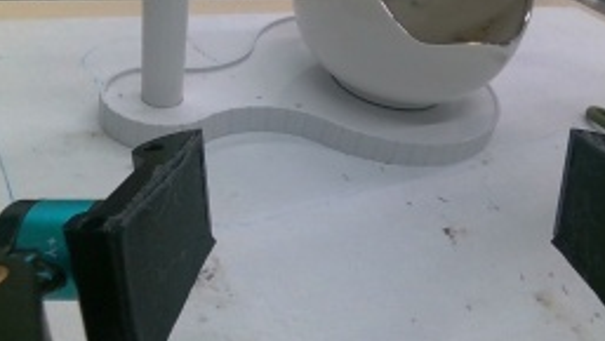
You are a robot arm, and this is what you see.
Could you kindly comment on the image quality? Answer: The picture is evenly lit but somewhat soft and low in detail.
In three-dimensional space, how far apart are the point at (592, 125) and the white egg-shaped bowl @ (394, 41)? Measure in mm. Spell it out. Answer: Two hundred fifteen millimetres
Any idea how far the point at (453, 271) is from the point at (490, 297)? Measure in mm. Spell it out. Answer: Nineteen millimetres
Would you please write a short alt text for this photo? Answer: Black gripper jaws facing a rounded white vessel and a post on a wavy-edged pale base.
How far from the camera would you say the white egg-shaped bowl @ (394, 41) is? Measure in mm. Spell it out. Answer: Two hundred forty-nine millimetres
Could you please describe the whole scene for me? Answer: A rounded white vessel with an open, jagged-looking front and a white upright post stand on a curvy, pale base. The base rests on a white surface scattered with small brown specks and crumbs. Dark gripper jaws show at the left and right edges, with a teal part beside the left one.
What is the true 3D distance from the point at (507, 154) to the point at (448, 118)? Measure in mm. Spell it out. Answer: Forty-six millimetres
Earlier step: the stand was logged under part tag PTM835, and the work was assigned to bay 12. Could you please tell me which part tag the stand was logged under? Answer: PTM835
